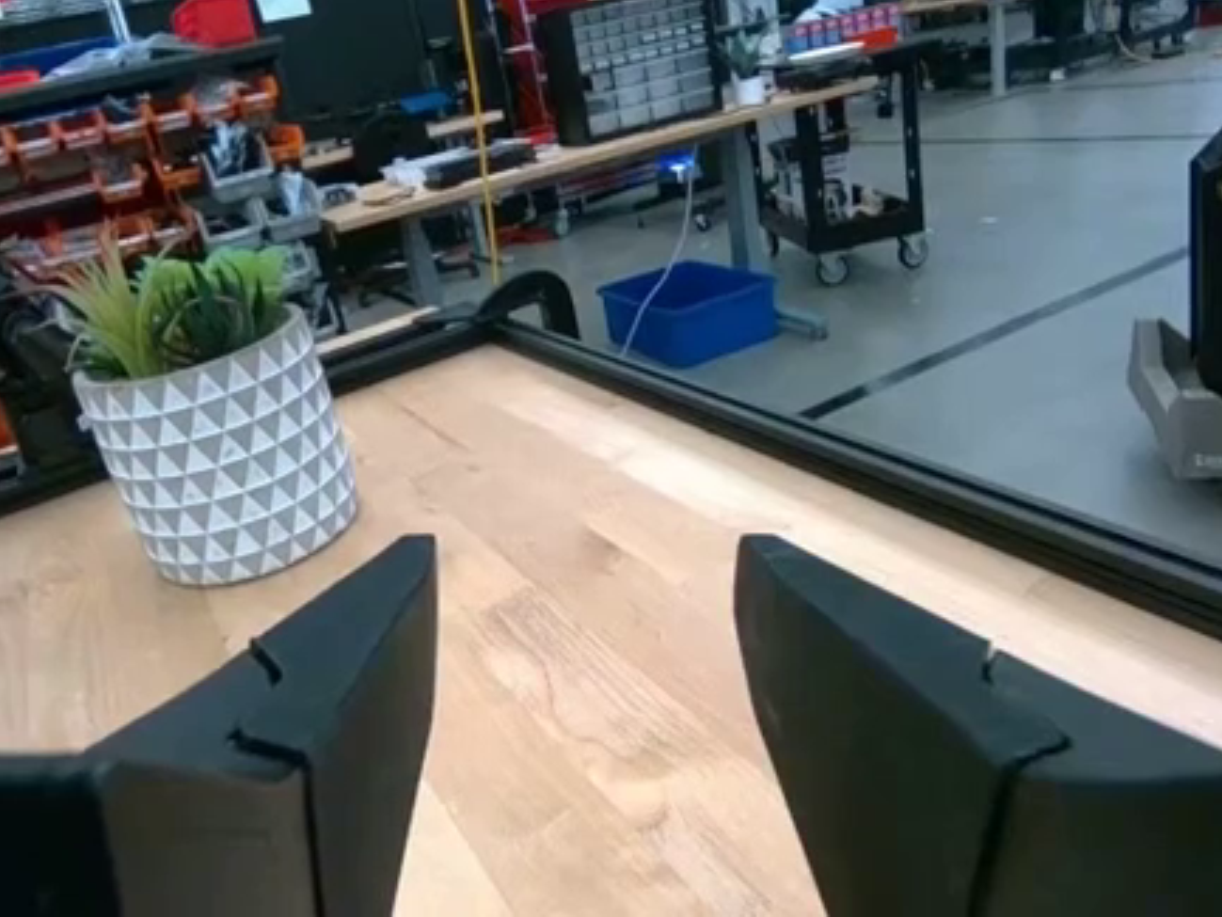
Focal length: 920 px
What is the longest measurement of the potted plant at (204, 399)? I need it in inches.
about 6.9 in
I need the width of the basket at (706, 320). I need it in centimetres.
about 51.6 cm
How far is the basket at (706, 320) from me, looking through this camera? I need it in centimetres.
about 278.1 cm
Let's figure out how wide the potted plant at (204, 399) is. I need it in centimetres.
about 12.2 cm
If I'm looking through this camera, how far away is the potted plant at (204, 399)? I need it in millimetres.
about 458 mm
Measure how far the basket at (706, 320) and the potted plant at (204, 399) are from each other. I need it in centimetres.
about 246.9 cm
